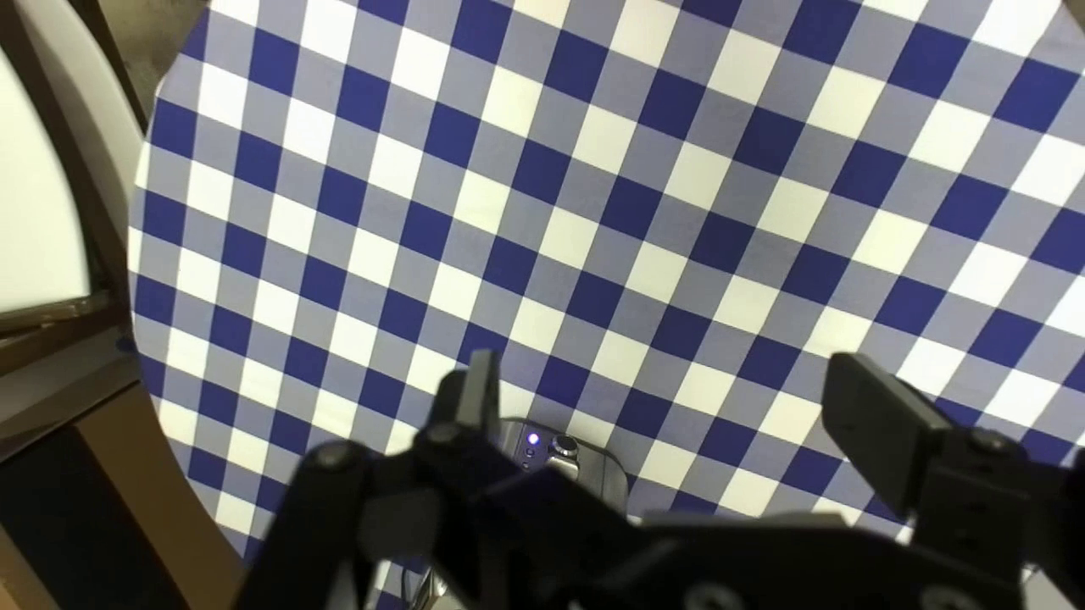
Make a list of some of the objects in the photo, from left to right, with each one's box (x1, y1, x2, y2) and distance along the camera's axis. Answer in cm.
- brown cardboard box: [0, 357, 242, 610], 92.1 cm
- blue checkered tablecloth: [129, 0, 1085, 557], 53.0 cm

